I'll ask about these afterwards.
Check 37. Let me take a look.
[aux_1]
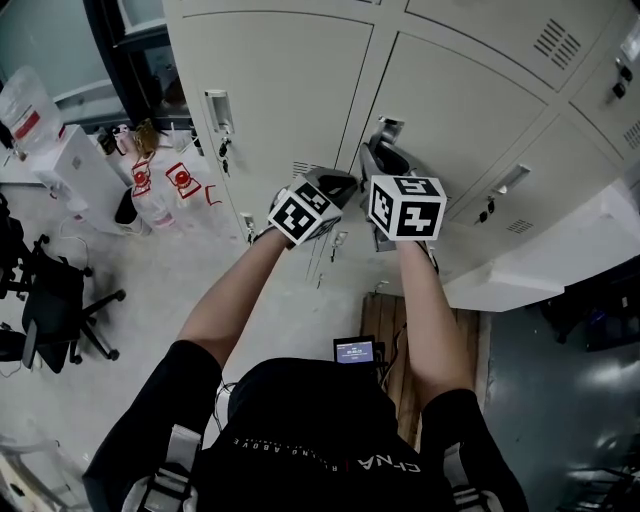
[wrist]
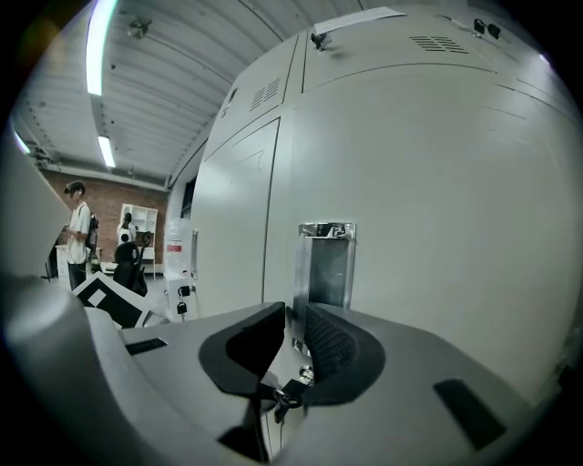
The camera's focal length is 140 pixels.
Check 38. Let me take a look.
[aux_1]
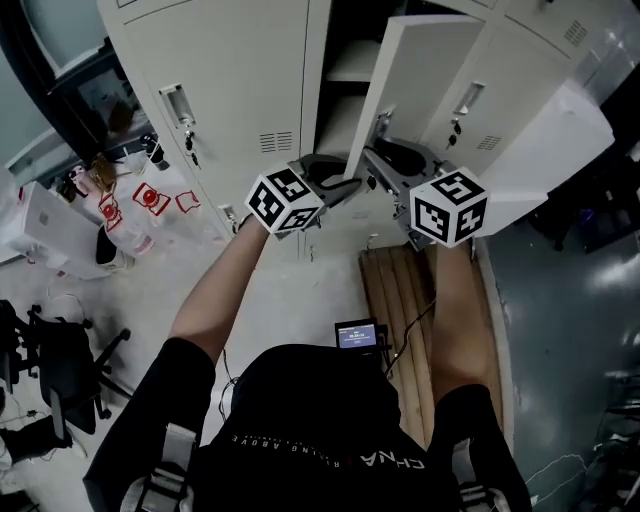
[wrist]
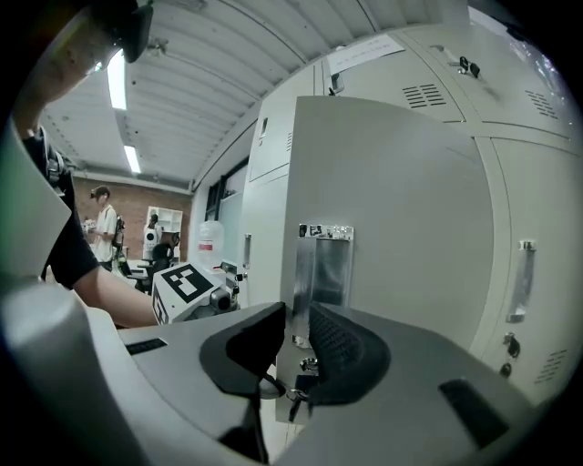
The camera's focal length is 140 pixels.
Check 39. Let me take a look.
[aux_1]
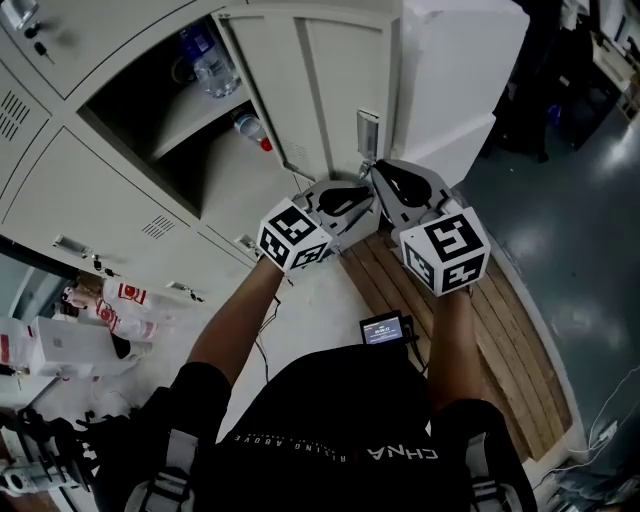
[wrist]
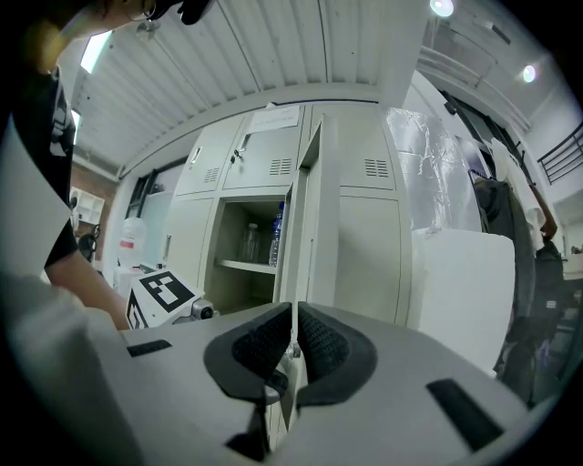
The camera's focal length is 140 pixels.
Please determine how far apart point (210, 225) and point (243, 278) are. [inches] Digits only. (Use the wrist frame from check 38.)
47.9
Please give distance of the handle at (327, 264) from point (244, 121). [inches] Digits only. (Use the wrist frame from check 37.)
11.3
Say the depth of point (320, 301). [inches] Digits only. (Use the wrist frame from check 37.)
4.2
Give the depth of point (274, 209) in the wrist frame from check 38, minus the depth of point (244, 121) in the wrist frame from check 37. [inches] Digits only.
5.2
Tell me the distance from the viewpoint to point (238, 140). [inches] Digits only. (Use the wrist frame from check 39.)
19.6
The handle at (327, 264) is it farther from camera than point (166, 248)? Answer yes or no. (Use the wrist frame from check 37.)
No.
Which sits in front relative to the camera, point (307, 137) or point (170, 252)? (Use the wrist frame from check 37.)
point (307, 137)
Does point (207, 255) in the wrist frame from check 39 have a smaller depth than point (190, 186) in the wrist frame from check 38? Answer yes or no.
Yes.
